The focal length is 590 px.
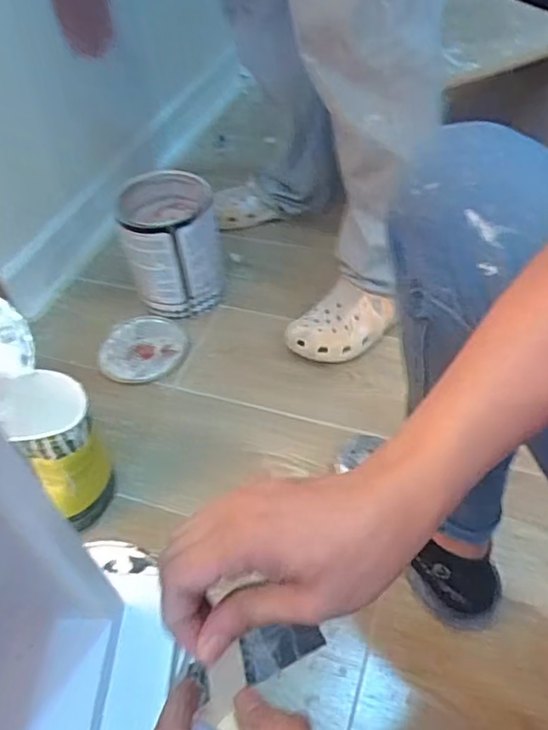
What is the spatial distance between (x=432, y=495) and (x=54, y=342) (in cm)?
86.8

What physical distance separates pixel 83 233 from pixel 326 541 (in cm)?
113.2

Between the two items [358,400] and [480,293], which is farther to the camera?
[358,400]

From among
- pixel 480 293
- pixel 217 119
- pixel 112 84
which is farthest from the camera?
pixel 217 119

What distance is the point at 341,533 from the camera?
0.930ft

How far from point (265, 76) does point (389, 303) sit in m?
0.439

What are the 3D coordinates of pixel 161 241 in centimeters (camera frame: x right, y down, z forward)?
(-17.3, -19.0, 91.6)

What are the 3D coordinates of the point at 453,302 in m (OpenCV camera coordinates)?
(0.121, -0.042, 0.398)

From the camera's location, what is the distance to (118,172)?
1546 millimetres

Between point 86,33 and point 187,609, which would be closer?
point 187,609

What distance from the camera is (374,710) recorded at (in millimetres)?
623

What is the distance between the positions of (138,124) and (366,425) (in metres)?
0.979

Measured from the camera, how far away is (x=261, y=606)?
0.289 metres

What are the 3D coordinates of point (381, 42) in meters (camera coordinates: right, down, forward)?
(0.133, -0.396, 0.734)

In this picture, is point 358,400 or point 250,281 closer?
point 358,400

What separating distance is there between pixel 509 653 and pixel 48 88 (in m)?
1.368

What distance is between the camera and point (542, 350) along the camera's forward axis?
0.304m

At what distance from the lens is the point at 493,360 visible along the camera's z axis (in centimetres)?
30.2

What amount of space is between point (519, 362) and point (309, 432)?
1.934ft

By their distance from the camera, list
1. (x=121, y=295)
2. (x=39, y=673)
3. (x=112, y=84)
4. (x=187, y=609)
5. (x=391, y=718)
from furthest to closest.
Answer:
(x=112, y=84)
(x=121, y=295)
(x=391, y=718)
(x=39, y=673)
(x=187, y=609)

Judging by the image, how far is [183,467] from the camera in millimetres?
842

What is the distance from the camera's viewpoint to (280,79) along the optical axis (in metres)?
0.977

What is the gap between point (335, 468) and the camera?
79.3 cm
